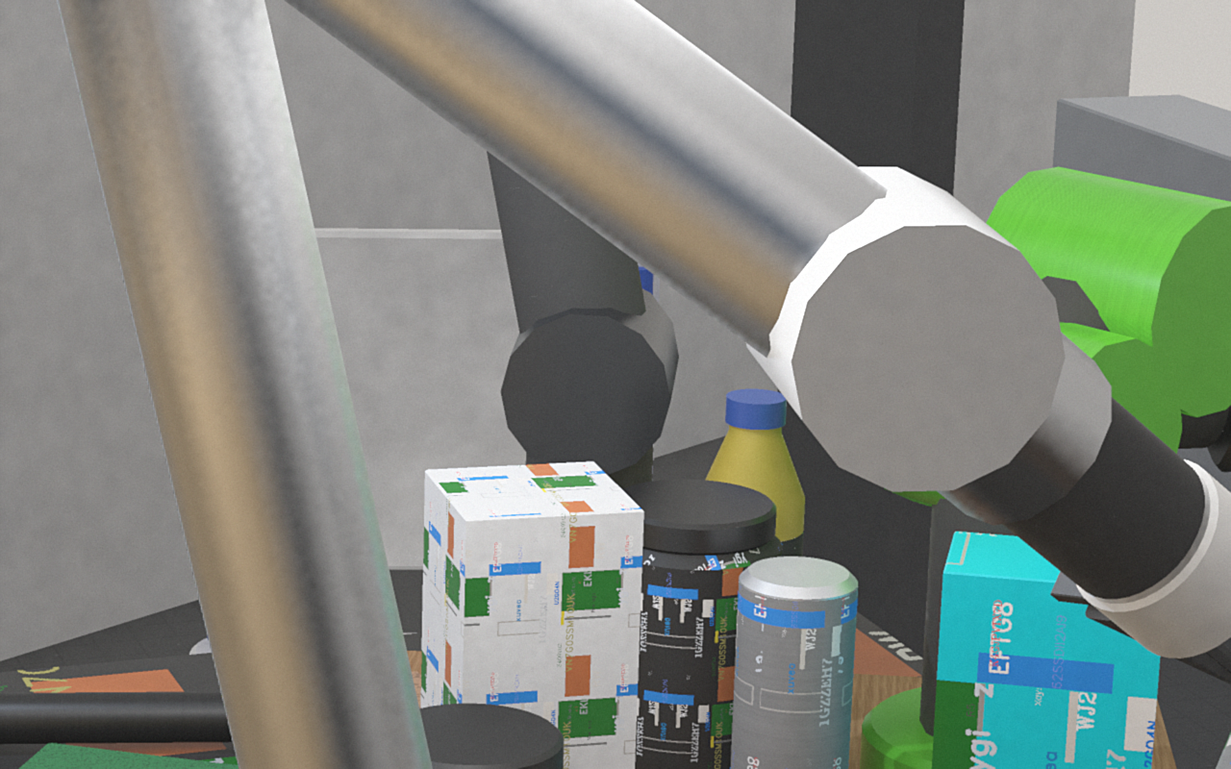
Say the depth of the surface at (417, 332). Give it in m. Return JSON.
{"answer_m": 3.01}
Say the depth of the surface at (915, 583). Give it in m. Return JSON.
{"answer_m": 3.61}
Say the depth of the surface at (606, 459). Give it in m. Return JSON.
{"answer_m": 1.62}
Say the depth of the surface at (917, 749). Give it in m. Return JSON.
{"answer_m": 1.53}
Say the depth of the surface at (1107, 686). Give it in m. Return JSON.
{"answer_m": 1.39}
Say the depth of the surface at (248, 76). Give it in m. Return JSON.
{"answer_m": 1.01}
